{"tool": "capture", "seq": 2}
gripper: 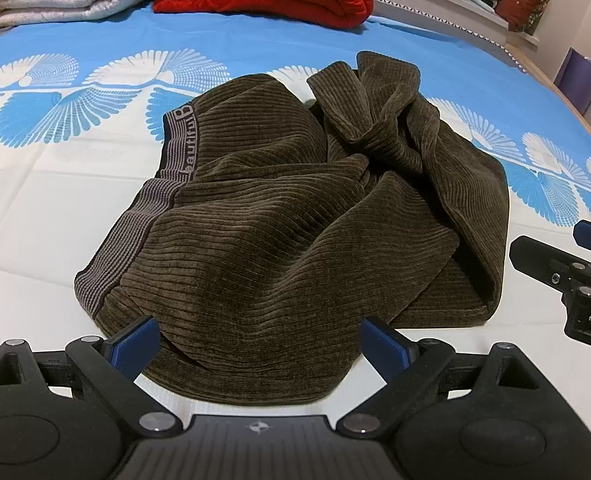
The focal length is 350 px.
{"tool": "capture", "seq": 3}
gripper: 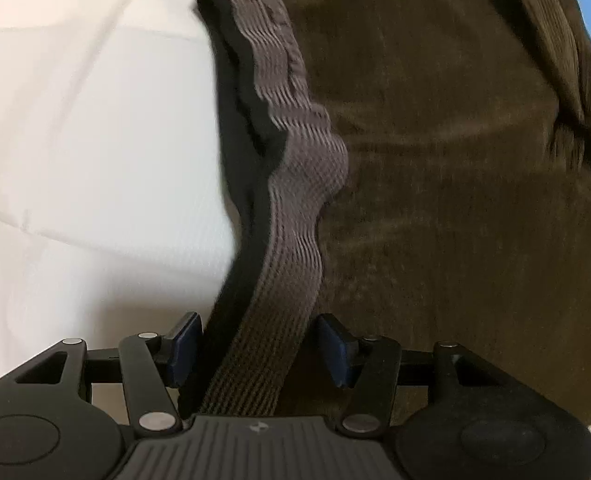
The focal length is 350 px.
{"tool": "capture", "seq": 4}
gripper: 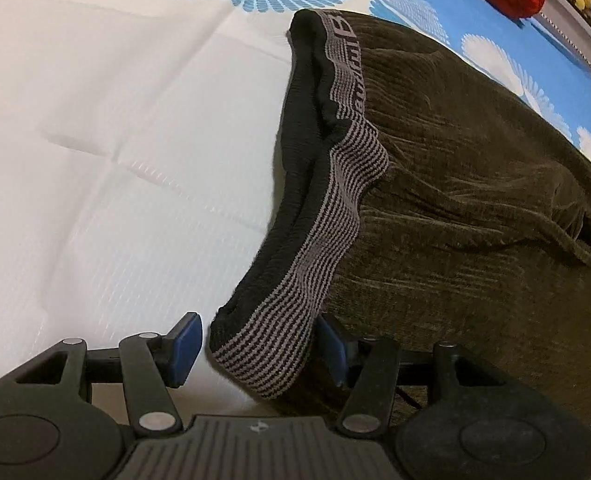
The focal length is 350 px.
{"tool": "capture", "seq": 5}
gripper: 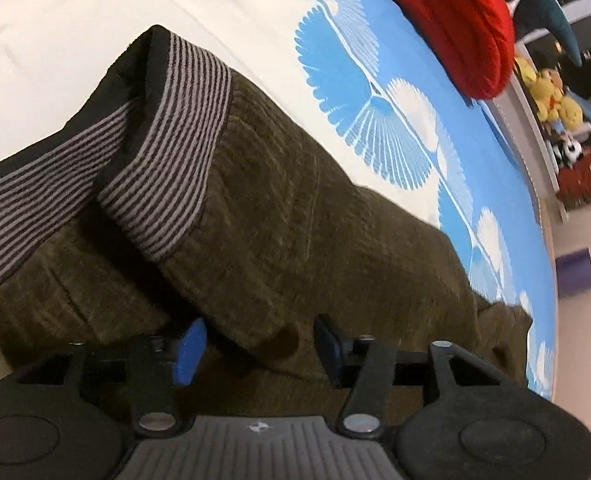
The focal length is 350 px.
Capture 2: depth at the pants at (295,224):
28.5 cm.
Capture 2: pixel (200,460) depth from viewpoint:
4.9 cm.
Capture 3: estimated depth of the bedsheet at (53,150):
17.0 cm.
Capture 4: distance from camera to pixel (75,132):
17.4 cm.
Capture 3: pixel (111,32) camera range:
18.7 cm.
